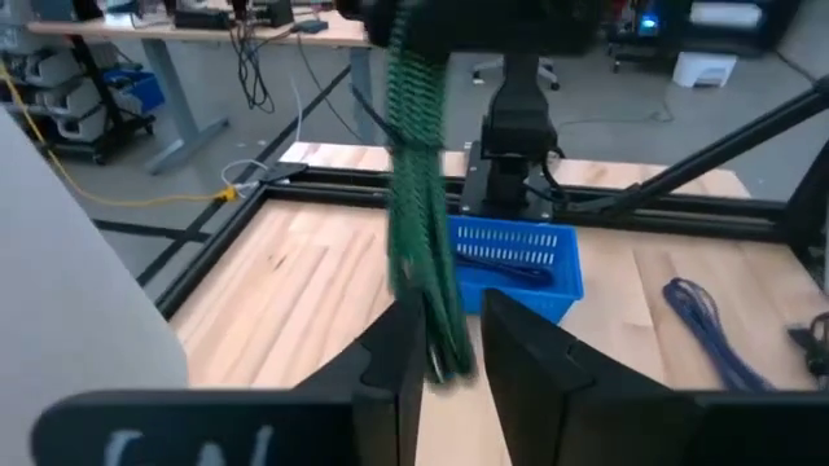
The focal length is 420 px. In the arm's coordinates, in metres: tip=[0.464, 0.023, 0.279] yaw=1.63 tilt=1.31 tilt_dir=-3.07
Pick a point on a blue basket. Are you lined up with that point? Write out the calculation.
Blue basket: pixel (516, 244)
Where the gripper would land if it went straight down: (456, 310)
Error right in the image ≈ 0.101 m
Error up in the image ≈ 0.332 m
Image right, in the arm's axes = (cos(yaw), sin(yaw)) = (cos(1.63), sin(1.63)) = (-0.059, 0.998)
Image up, in the arm's axes = (-sin(yaw), cos(yaw)) = (-0.998, -0.059)
Move = error right × image right + error up × image up = 0.101 × (-0.059, 0.998) + 0.332 × (-0.998, -0.059) = (-0.337, 0.081) m
New position = tip + move = (0.464, 0.023) + (-0.337, 0.081) = (0.127, 0.104) m
Length of the move = √((-0.337)² + 0.081²) = 0.347 m
Lined up (within 0.02 m)? 0.347 ≥ 0.02, so no
